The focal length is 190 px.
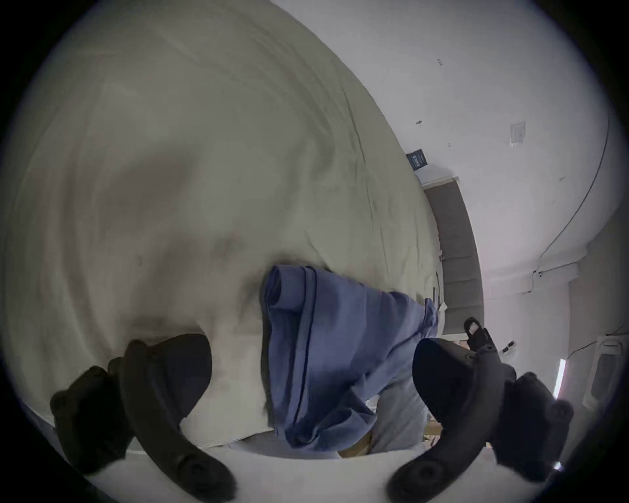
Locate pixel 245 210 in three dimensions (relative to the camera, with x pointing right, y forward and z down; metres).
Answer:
(-0.045, 0.113, -0.027)

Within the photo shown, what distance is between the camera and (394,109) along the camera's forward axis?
2.691ft

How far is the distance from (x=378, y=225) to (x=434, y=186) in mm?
1400

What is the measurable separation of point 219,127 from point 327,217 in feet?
0.414

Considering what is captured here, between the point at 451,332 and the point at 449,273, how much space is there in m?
0.380

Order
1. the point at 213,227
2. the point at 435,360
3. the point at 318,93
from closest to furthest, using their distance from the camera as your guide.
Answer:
the point at 435,360, the point at 213,227, the point at 318,93

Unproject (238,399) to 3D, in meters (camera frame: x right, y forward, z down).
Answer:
(-0.046, 0.084, 0.090)

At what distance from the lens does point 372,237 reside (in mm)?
263

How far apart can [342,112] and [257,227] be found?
299 mm

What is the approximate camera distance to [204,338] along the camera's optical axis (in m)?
0.071

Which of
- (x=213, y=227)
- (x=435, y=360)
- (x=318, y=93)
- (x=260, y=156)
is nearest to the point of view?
(x=435, y=360)

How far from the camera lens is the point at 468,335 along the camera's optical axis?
10.70 inches

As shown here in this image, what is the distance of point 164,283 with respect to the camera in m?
0.070

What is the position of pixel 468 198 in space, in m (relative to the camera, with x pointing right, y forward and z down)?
(1.519, 1.383, -0.530)

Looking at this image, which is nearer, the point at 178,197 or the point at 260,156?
the point at 178,197

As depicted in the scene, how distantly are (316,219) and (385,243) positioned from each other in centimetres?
18.1

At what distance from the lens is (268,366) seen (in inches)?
4.11

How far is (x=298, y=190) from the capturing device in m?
0.155

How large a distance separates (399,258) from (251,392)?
0.356m

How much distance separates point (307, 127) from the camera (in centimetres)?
18.1

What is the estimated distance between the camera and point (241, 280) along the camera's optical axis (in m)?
0.105

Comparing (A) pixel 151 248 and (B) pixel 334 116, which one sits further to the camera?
(B) pixel 334 116
